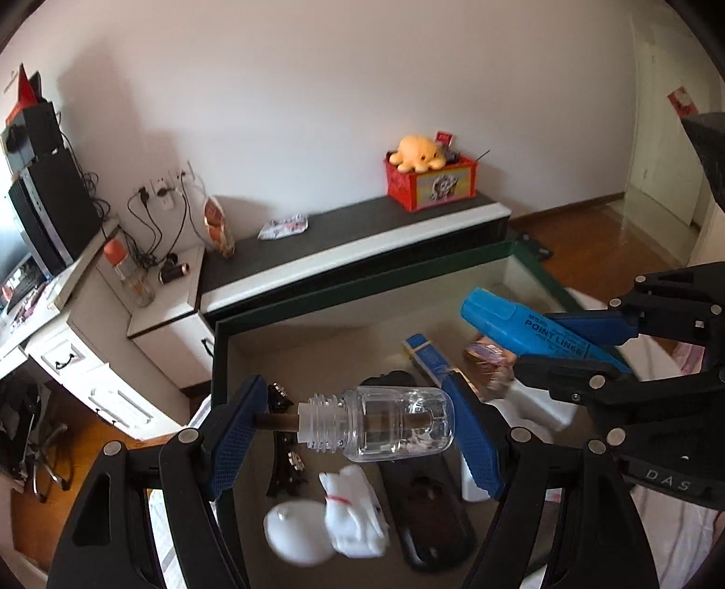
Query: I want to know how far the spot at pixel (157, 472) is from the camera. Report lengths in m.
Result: 0.053m
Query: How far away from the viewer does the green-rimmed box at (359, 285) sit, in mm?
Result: 233mm
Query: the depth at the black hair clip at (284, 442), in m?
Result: 0.177m
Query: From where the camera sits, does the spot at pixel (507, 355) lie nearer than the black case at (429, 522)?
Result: nope
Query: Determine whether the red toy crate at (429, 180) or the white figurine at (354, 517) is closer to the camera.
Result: the white figurine
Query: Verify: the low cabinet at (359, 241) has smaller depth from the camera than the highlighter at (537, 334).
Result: nope
